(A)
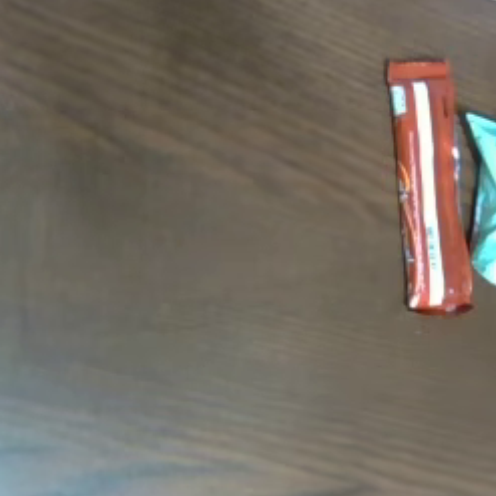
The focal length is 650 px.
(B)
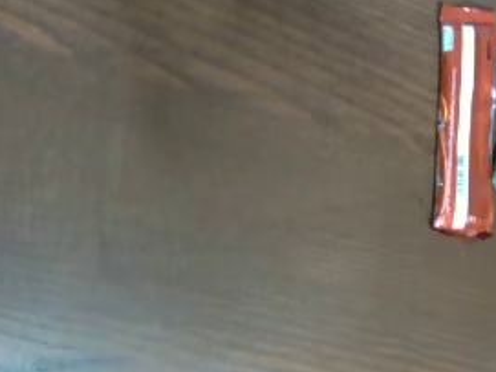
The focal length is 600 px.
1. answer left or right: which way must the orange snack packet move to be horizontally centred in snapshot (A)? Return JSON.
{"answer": "left"}
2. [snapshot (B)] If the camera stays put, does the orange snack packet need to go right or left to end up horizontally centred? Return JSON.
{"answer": "left"}
